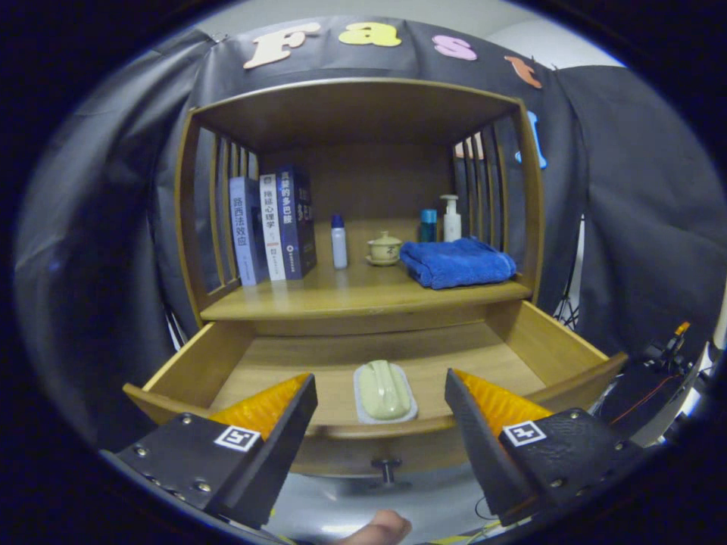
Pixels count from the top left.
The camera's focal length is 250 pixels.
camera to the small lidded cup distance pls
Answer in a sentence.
The camera is separated from the small lidded cup by 48.2 centimeters.
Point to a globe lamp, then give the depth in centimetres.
This photo doesn't show any globe lamp.
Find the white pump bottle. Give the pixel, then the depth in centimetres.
x=451, y=219, 48.1 centimeters
